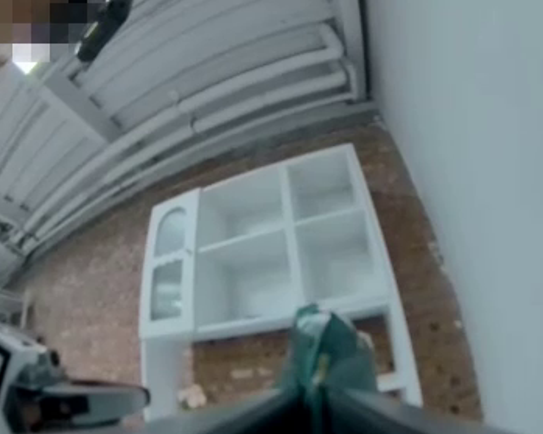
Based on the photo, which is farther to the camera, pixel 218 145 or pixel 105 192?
pixel 105 192

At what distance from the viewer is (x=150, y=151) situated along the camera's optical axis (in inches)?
64.44

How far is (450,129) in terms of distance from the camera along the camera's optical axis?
0.652m

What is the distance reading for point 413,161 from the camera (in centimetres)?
105.5

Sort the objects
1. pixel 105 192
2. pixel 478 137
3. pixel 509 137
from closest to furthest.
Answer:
pixel 509 137 → pixel 478 137 → pixel 105 192

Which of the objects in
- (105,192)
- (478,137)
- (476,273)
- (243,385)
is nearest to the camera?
(478,137)

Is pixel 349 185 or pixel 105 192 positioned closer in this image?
pixel 349 185

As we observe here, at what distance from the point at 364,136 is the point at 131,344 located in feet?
6.284

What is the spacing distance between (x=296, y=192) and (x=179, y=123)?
1.114 m

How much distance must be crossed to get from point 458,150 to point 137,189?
7.167 ft

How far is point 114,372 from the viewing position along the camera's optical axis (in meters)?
1.185

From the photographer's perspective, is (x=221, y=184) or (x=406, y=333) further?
(x=221, y=184)

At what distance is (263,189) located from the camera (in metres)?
1.132

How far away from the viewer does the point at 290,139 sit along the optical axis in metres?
1.576

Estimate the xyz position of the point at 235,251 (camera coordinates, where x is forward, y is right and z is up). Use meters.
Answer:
(0.970, -0.149, -0.138)

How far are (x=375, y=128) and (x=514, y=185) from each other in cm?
110.4

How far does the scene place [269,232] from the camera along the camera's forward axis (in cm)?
86.9

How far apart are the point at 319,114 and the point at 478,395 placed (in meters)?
1.801

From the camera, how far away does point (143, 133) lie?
4.935 feet

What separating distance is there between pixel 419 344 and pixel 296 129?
146.9cm

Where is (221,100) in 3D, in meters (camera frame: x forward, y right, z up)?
(1.634, -0.352, 0.811)

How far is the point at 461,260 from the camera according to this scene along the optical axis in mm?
697

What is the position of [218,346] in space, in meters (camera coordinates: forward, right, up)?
(1.023, -0.278, -0.611)
